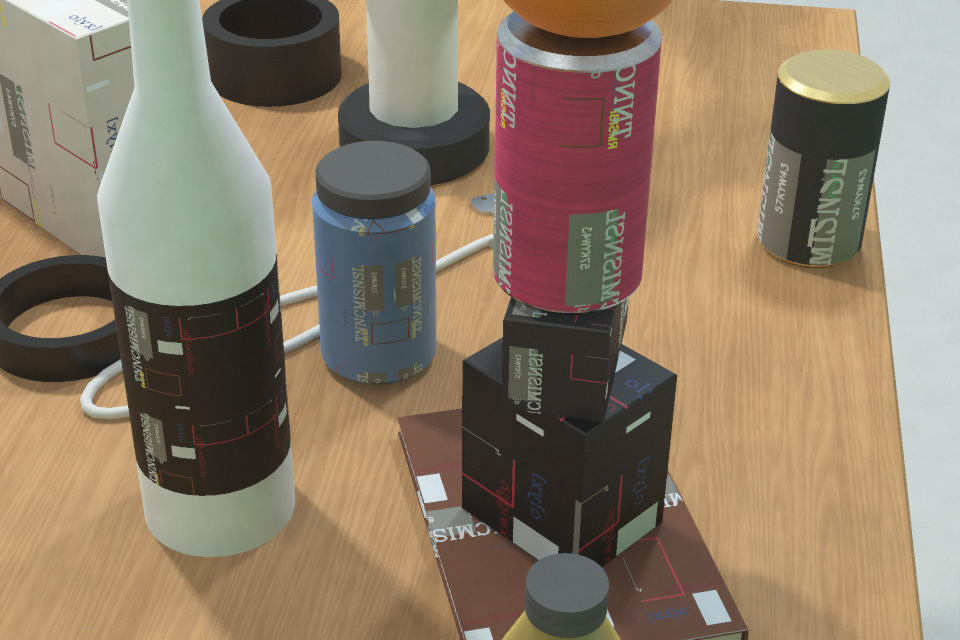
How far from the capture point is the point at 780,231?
987mm

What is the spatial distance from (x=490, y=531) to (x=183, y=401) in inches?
6.50

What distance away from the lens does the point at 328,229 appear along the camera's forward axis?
2.751ft

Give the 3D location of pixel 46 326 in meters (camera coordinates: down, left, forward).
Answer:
(0.004, 0.255, 0.937)

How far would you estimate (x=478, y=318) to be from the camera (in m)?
0.948

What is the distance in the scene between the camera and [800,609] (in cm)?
75.6

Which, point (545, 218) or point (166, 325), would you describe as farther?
point (166, 325)

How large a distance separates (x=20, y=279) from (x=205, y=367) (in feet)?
0.887

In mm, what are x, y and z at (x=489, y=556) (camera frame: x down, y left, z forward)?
(114, -5, 767)

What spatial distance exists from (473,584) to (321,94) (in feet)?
1.733

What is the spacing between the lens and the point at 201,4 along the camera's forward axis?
1308 millimetres

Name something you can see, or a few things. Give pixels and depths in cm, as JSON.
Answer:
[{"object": "box", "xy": [568, 461], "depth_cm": 71.4}]

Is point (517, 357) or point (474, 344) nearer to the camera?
point (517, 357)

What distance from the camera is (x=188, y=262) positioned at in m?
0.681

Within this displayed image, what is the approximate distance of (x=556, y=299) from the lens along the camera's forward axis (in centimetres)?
67.4

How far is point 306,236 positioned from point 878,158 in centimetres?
174.8

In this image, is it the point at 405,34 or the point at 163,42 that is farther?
the point at 405,34

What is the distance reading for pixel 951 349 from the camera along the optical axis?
84.89 inches
